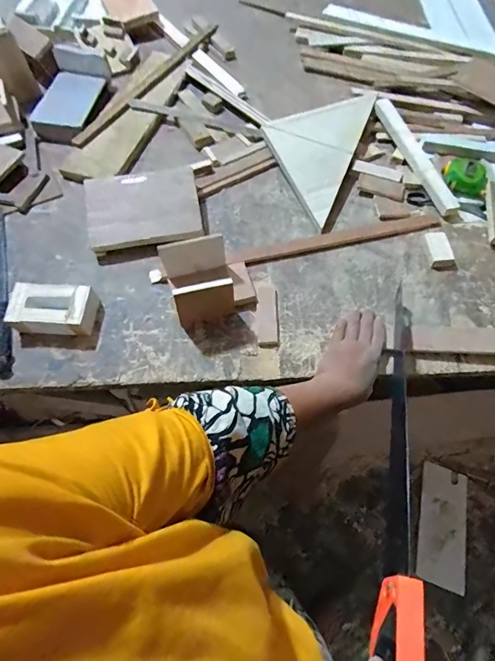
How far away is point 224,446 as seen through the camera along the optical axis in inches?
13.03

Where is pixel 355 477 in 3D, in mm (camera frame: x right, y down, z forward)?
(362, 495, 1229)

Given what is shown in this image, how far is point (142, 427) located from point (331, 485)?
3.628ft

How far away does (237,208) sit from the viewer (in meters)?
0.69

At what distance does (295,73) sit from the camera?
0.89 metres

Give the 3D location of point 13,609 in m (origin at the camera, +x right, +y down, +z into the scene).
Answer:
(-0.088, 0.106, 0.143)

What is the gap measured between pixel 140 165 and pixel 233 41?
1.399 feet

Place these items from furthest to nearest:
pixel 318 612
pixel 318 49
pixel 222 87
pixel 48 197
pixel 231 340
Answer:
pixel 318 612
pixel 318 49
pixel 222 87
pixel 48 197
pixel 231 340

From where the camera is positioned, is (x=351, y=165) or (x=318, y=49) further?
(x=318, y=49)

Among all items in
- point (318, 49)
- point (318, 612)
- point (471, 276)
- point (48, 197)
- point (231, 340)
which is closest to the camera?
point (231, 340)

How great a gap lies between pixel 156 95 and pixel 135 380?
61.0cm

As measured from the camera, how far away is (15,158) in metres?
0.74

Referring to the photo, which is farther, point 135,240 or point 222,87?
point 222,87

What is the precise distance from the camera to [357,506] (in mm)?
1196

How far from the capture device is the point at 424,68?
2.864 ft

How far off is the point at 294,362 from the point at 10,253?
500 mm

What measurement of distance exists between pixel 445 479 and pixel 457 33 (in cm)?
130.5

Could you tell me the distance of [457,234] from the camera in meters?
0.66

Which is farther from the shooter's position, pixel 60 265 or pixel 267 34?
pixel 267 34

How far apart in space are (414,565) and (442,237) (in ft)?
3.39

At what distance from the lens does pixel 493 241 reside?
2.116 feet

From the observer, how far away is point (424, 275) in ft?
2.05

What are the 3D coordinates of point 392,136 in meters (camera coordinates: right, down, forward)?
(0.286, -0.378, 0.757)
